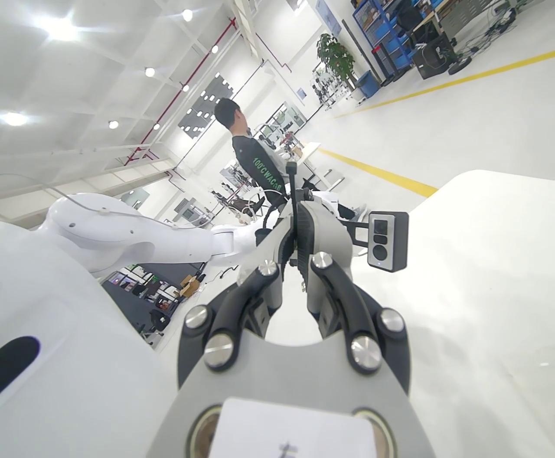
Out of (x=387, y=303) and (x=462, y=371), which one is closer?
(x=462, y=371)

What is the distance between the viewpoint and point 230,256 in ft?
1.566

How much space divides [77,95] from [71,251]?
5.782 metres

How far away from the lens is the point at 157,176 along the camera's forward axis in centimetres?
606.5

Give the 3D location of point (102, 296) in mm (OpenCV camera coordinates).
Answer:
(-225, 97, 227)

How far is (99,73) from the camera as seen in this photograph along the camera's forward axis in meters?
3.868

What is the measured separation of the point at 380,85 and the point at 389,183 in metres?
3.936

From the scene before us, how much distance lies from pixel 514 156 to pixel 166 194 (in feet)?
24.274

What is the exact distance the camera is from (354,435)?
4.4 cm

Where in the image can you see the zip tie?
(292, 191)

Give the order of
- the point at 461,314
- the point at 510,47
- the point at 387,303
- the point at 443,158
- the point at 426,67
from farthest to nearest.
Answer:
the point at 426,67 > the point at 510,47 > the point at 443,158 > the point at 387,303 > the point at 461,314

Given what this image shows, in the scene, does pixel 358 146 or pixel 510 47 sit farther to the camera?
pixel 358 146

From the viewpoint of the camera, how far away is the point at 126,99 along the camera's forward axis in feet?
15.372

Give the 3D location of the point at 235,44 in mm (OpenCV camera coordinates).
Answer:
(-1781, -5164, 5880)

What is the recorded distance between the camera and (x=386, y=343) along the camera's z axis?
0.064 meters

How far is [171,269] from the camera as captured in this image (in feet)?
13.689

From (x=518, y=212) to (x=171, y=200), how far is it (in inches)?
288.25

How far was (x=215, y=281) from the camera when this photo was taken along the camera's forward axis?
384.1 cm
